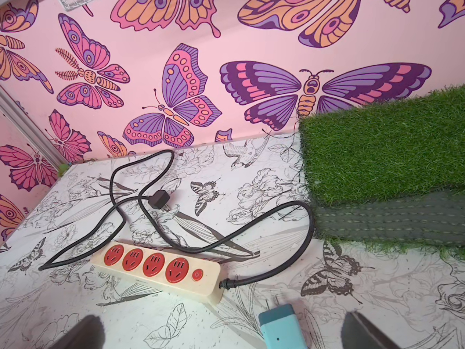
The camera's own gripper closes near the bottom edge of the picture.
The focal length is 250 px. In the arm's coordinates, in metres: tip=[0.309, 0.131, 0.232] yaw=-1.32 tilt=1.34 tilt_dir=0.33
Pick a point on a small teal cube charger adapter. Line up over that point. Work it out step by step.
Small teal cube charger adapter: pixel (281, 334)
Spot straight below the gripper: below the image
Gap right in the image ≈ -0.003 m
Gap up in the image ≈ 0.067 m
Image right, in the arm's axes = (cos(yaw), sin(yaw)) = (cos(-1.32), sin(-1.32)) = (0.248, -0.969)
Image up, in the arm's axes = (-sin(yaw), cos(yaw)) = (0.969, 0.248)
Move = gap right * image right + gap up * image up = -0.003 * (0.248, -0.969) + 0.067 * (0.969, 0.248) = (0.064, 0.020) m
Goal = tip + move = (0.309, 0.131) + (0.064, 0.020) = (0.373, 0.151) m
Distance to move = sqrt(0.064^2 + 0.020^2) = 0.067 m
Lined up already (within 0.02 m)? 0.067 >= 0.02, so no
